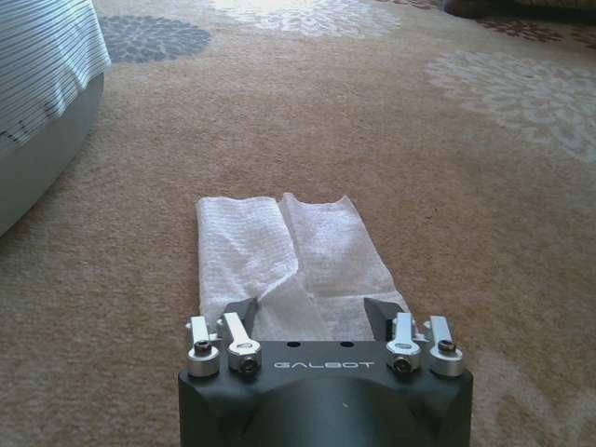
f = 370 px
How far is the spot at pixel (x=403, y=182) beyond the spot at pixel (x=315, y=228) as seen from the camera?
Compared with the spot at pixel (x=315, y=228), the spot at pixel (x=403, y=182) is farther from the lens by 3.5 inches.
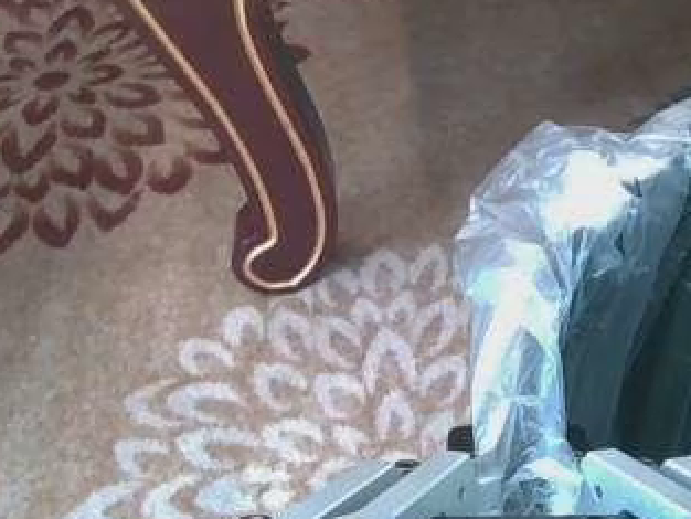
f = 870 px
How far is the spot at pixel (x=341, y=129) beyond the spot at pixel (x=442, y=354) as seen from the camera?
Compared with the spot at pixel (x=442, y=354), the spot at pixel (x=341, y=129) is farther from the lens by 9.2 inches.
